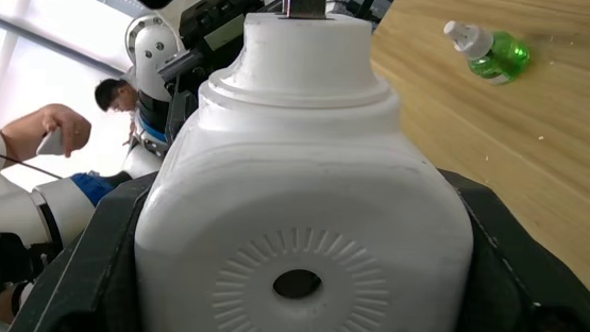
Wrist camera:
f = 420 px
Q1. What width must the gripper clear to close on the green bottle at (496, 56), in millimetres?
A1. I'd say 41 mm.

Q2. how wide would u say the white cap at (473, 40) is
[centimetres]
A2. I'd say 2.6 cm.

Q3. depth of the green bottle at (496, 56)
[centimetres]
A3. Looks like 39.7 cm.

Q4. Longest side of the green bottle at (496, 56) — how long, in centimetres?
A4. Best guess, 8.5 cm.

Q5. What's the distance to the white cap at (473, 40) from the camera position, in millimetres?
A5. The camera is 389 mm from the white cap at (473, 40).

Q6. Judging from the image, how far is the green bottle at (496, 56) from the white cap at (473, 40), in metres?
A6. About 0.031 m.

